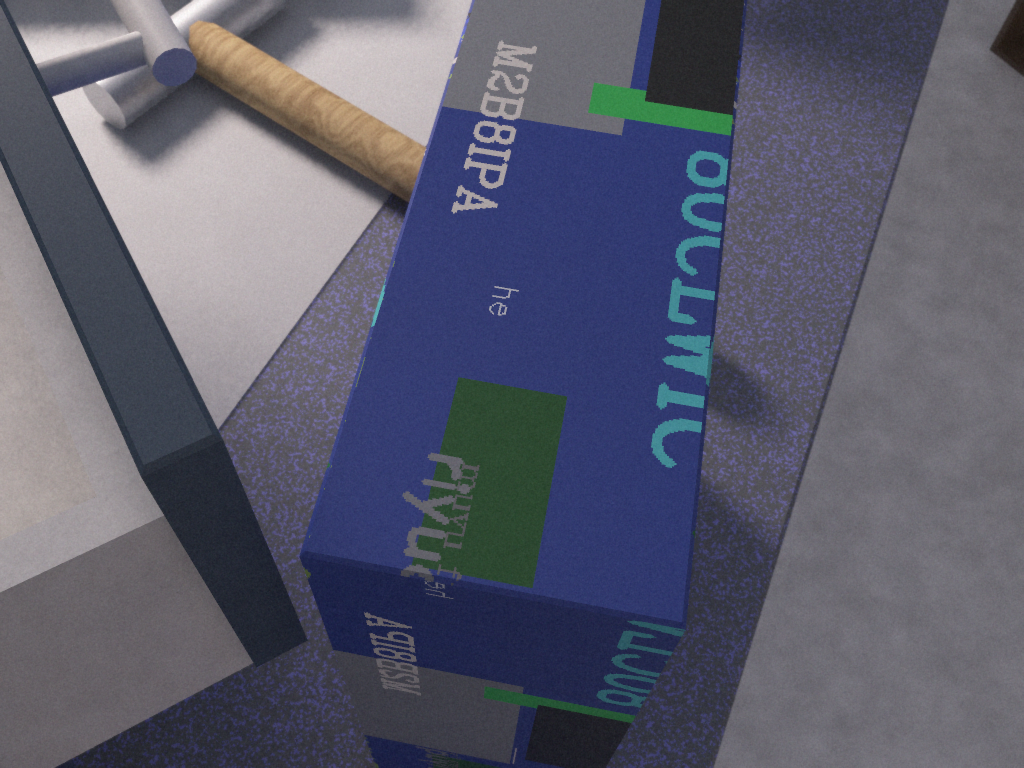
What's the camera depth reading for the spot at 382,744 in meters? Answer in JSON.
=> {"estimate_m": 0.27}
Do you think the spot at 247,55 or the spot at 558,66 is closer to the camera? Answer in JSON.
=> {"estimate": "spot at 558,66"}
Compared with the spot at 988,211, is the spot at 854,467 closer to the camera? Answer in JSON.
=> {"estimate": true}
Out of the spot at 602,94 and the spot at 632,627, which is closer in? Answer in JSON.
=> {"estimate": "spot at 632,627"}
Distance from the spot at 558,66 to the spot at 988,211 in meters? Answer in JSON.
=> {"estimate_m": 1.73}
